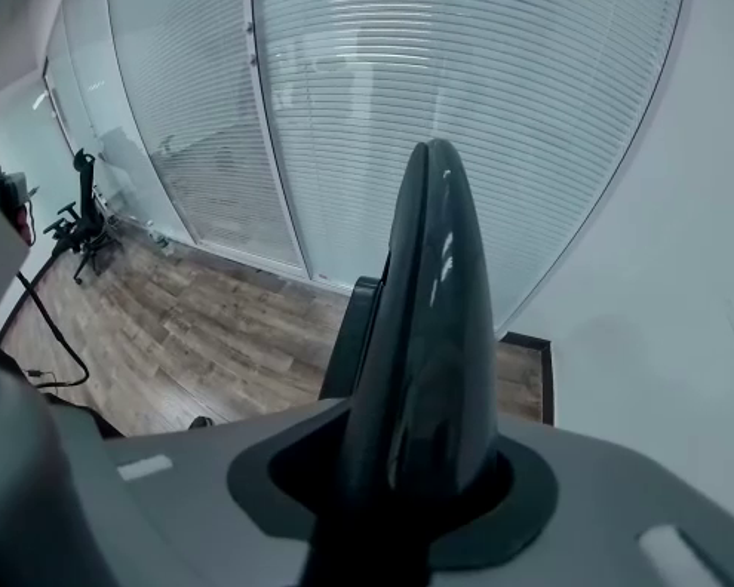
Input: Is the surface at (295,326) more in the foreground than the surface at (519,143)?
Output: No.
Input: How far away does the surface at (399,125) sit from the point where this was shot (millimetres)?
Output: 552 millimeters.
Input: Work out whether the surface at (510,335) or the surface at (472,141) is the more distant one.
Output: The surface at (510,335).
Input: The surface at (485,174) or the surface at (280,383): which one is nearer the camera?
Output: The surface at (485,174).
Input: Find the real distance, not the image one, between the surface at (485,174) and the surface at (399,125). In millimetres, please.
Output: 293 millimeters.
